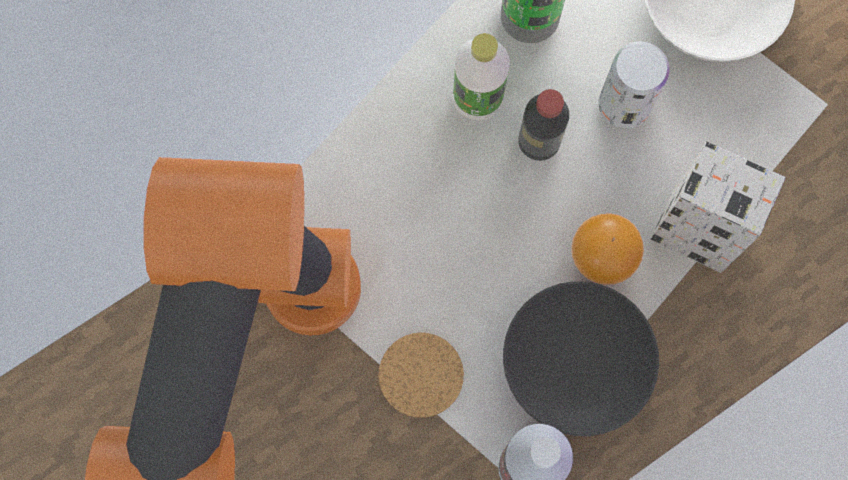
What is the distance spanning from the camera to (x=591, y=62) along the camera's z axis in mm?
1551

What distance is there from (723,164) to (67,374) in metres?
0.79

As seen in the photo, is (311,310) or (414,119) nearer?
(311,310)

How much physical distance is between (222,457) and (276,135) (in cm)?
164.3

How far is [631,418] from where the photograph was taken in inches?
54.93

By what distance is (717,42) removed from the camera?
5.094ft

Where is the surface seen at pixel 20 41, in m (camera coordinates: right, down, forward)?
(-0.835, -0.411, 2.553)

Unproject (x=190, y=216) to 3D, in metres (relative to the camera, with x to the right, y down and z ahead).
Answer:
(-0.151, -0.015, 0.799)

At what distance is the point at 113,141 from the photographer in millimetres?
2498

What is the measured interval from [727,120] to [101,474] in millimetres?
941

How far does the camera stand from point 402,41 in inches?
100.66

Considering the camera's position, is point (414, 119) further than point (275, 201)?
Yes

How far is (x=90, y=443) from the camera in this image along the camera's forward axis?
56.27 inches

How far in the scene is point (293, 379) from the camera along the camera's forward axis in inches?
57.06

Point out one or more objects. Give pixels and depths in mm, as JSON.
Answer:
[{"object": "bottle", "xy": [536, 455], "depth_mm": 1228}]

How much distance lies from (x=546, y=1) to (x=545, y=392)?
45.7 centimetres

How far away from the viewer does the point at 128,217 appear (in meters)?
2.46

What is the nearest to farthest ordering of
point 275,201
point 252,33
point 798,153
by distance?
point 275,201
point 798,153
point 252,33
